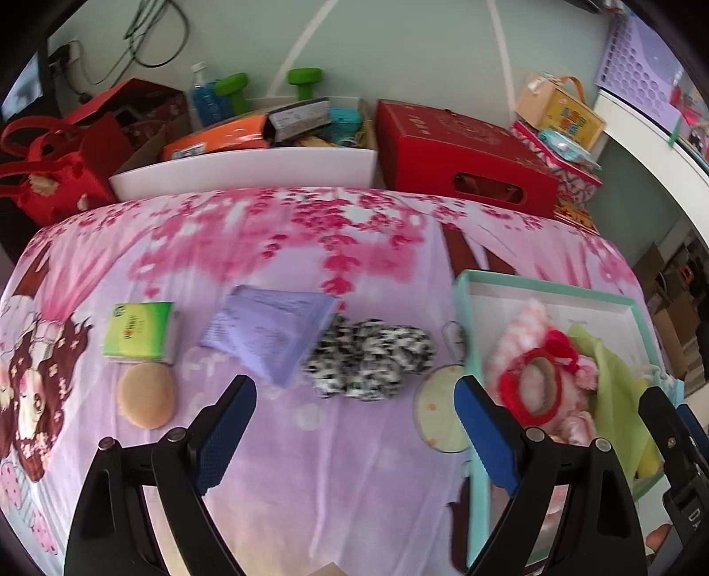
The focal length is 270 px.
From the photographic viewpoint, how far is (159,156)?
0.374 meters

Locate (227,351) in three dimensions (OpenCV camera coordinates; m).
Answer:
(-0.084, 0.031, 0.167)

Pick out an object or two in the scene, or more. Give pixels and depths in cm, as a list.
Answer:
- teal box (462,284): 20.3 cm

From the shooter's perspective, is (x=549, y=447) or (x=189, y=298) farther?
(x=189, y=298)

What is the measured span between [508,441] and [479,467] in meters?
0.099

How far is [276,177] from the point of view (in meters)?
0.306

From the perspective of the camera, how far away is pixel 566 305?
228mm

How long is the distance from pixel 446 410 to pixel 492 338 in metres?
0.076

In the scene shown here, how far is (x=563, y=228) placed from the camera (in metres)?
0.317

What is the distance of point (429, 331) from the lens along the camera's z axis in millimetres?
207

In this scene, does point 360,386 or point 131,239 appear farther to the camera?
point 131,239

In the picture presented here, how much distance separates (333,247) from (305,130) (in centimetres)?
22.2

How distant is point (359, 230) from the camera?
26.0 centimetres

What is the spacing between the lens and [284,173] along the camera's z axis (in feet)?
0.996

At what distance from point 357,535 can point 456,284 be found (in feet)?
0.663

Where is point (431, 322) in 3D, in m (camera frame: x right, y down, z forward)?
(0.063, 0.014, 0.212)

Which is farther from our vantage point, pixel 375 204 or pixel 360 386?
pixel 375 204

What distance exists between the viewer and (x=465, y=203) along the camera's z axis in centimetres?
31.5
